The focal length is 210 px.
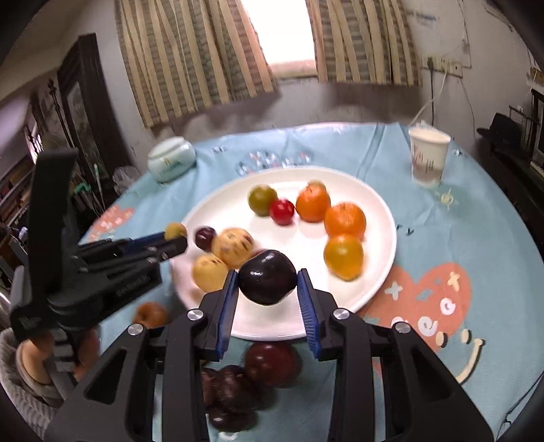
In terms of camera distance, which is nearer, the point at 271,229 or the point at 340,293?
the point at 340,293

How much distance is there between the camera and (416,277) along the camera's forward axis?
16.8 centimetres

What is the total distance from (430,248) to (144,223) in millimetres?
461

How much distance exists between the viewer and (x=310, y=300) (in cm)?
9.0

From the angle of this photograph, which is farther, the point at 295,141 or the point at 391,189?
the point at 295,141

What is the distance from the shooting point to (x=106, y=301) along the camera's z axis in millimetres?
85

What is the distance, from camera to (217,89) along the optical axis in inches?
30.59

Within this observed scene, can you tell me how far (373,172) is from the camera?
1.049 feet

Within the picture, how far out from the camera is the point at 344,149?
1.292 ft

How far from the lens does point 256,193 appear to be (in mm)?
274

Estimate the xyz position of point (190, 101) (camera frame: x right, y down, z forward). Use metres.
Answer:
(-0.441, -0.674, 0.976)

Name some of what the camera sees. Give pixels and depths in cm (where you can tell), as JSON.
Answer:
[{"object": "fruit", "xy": [175, 231], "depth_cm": 19.7}, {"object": "grey sleeve", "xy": [18, 392]}, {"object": "large white plate", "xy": [373, 211], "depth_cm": 22.4}, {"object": "dark purple plum", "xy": [267, 271], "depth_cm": 11.5}]

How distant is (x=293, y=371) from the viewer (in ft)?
0.40

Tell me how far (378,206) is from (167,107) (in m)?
1.20

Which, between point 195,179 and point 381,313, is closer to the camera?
point 381,313

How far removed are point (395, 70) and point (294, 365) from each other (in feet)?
3.14

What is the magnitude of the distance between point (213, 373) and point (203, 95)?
3.501ft

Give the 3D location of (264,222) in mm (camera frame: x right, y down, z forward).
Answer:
(-7, 1, 279)
